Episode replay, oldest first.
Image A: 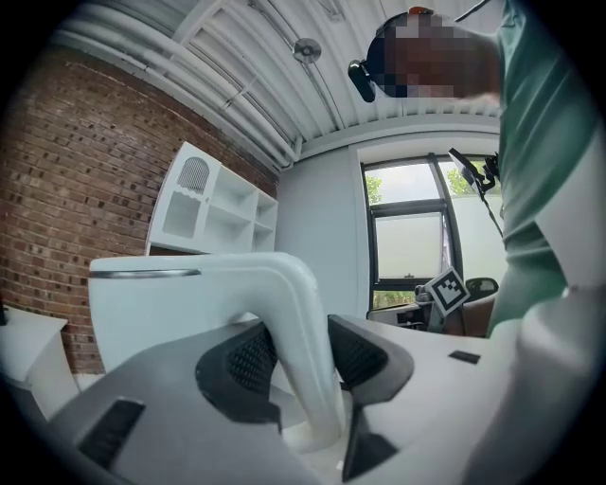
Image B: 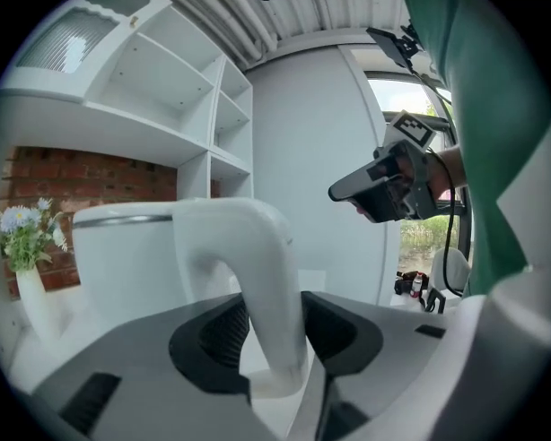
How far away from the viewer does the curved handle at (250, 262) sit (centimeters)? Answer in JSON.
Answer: {"result_cm": 7.5}
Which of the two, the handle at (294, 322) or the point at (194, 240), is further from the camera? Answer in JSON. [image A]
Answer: {"result": "point at (194, 240)"}
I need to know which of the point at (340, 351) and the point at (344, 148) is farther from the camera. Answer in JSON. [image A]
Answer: {"result": "point at (344, 148)"}
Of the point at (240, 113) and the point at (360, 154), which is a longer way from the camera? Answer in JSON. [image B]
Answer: {"result": "point at (360, 154)"}
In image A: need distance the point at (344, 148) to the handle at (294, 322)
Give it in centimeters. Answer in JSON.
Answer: {"result_cm": 209.4}
